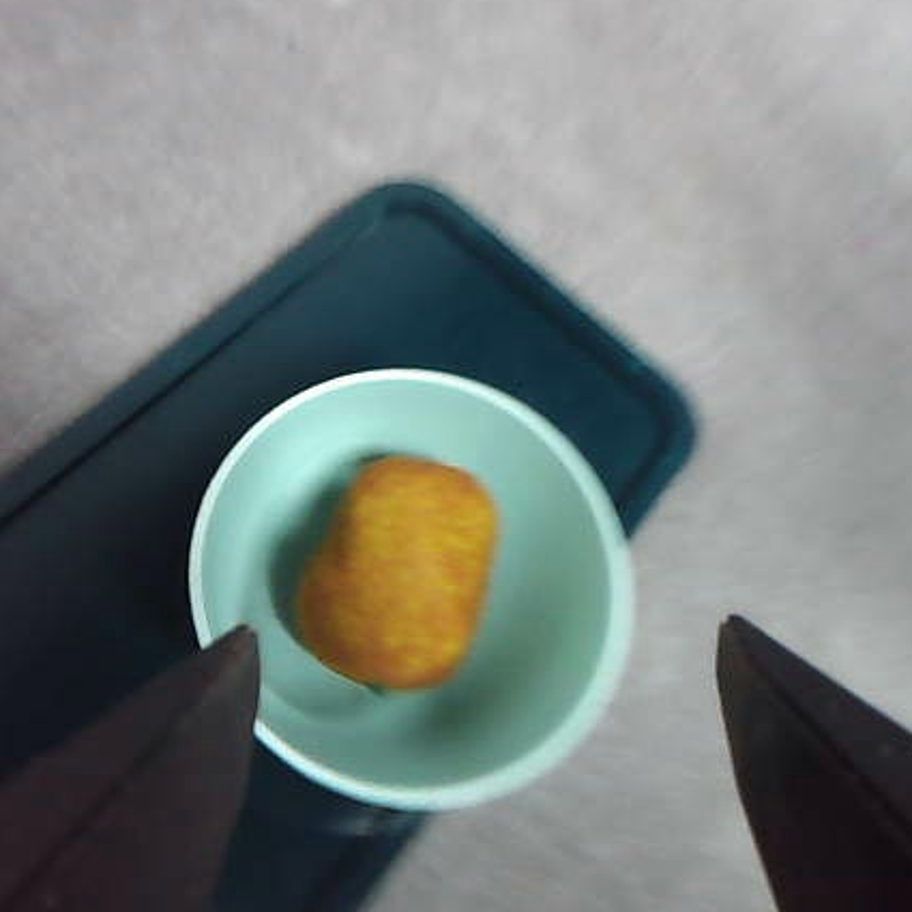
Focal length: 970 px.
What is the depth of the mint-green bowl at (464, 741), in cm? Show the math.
True size: about 12.3 cm
Opposite edges: (298, 396), (533, 778)
Size in the image = sqrt((533 - 298)^2 + (778 - 396)^2) = 448 px
Depth = focal length * true size / size in the image = 970 * 12.3 / 448 = 26.6 cm
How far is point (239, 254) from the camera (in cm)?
36.4
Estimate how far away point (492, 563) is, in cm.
29.4
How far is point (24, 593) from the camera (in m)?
0.290
